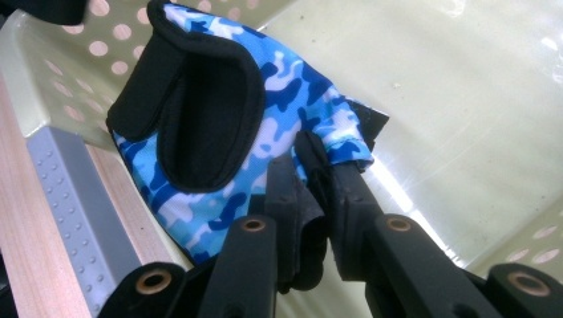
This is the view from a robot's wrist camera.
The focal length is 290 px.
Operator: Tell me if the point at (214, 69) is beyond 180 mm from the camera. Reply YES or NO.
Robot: NO.
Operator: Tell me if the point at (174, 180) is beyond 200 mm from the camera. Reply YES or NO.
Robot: NO.
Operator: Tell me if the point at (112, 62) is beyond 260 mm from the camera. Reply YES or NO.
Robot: NO.
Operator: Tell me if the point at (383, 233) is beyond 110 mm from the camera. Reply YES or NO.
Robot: NO.
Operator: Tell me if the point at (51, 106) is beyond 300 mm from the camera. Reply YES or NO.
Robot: NO.
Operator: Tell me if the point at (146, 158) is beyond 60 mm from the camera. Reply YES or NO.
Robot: YES.
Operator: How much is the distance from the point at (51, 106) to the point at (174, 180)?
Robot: 62 mm.
